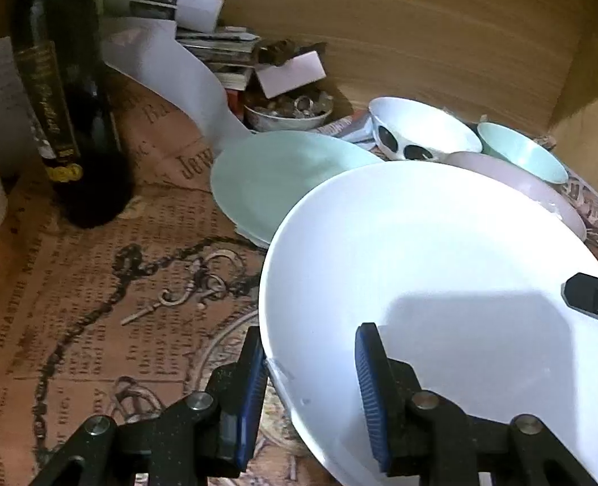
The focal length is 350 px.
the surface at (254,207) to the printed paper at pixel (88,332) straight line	164 millimetres
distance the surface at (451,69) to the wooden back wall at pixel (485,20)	96 millimetres
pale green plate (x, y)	(269,179)
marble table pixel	not in this picture
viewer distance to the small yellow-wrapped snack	no small yellow-wrapped snack visible
